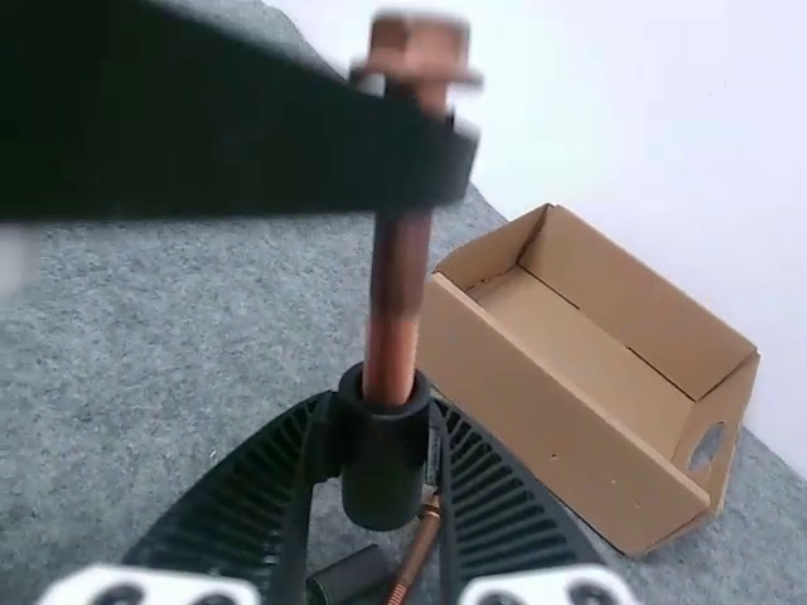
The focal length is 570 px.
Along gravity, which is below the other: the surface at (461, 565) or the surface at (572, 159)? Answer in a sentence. The surface at (572, 159) is lower.
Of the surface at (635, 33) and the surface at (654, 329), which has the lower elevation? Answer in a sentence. The surface at (654, 329) is lower.
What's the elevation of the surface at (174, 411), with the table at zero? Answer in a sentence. It's 0.0 cm up.
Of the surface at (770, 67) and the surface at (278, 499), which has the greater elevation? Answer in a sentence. The surface at (770, 67) is higher.
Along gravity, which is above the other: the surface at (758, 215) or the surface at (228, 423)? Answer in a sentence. The surface at (758, 215) is higher.
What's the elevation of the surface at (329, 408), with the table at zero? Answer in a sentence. It's 15.7 cm up.
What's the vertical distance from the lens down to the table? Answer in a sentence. It's 25.6 cm up.
